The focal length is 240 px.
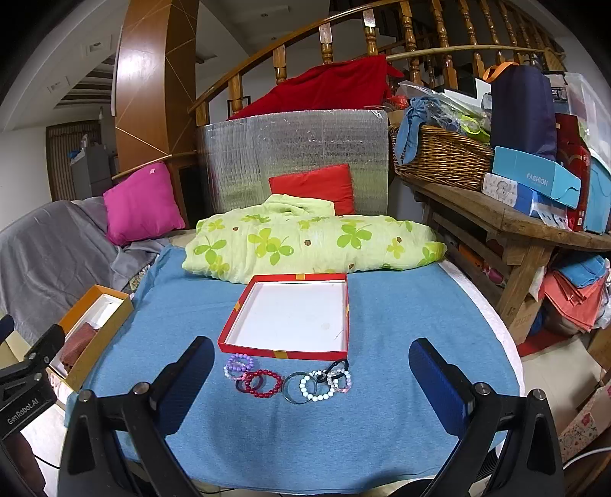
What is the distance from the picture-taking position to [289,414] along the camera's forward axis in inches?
13.10

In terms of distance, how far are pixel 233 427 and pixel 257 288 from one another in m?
0.40

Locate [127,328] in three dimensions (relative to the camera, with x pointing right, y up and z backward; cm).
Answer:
(-53.6, -17.2, -51.9)

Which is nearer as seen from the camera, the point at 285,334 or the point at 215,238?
the point at 285,334

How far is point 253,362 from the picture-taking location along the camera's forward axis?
0.43 m

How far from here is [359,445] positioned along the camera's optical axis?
0.913 feet

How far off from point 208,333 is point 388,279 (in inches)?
19.86

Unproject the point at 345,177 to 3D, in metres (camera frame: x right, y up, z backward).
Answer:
(0.180, 0.459, -1.107)

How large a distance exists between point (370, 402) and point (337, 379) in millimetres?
73

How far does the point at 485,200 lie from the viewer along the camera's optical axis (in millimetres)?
539

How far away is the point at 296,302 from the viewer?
58.2cm

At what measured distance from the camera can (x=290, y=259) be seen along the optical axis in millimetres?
683

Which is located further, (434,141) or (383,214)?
(383,214)

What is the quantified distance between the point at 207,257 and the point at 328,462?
24.78 inches

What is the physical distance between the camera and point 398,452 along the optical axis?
0.839 ft

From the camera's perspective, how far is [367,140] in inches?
40.18

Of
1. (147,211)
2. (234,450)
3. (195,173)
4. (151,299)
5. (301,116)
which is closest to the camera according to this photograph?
(234,450)

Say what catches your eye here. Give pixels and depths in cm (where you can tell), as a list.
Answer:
- wooden stair railing [328,34]
- cluttered wooden bench [508,221]: 39.7 cm
- silver foil panel [294,152]: 109.3 cm
- wooden column [145,77]
